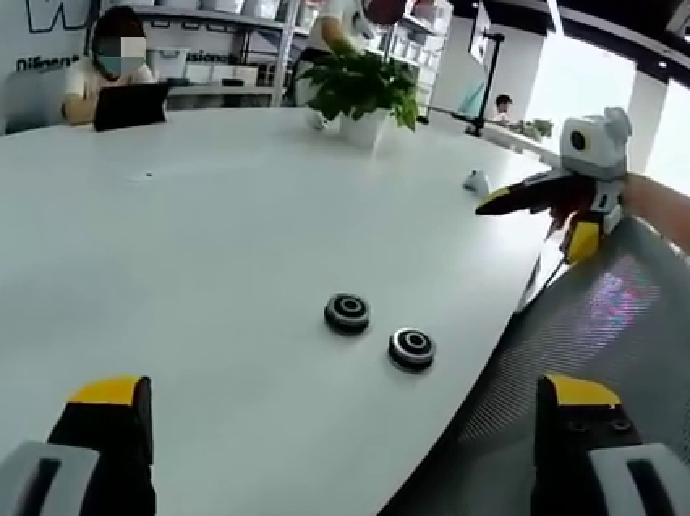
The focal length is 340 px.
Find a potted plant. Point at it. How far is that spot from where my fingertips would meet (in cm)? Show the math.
Where the fingertips would meet: at (365, 384), depth ~ 11.6 cm
Potted plant: at (368, 89), depth ~ 90.5 cm
Ahead = object depth - fingertip depth = 90.5 - 11.6 = 78.9 cm
Right of the fingertips ~ 3.2 cm
Down from the fingertips ~ -43.6 cm
Total distance = sqrt(ahead**2 + right**2 + down**2) = sqrt(78.9**2 + 3.2**2 + (-43.6)**2) = 90.2 cm
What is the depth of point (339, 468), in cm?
18.8
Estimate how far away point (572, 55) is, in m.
4.309
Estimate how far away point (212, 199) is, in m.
0.502
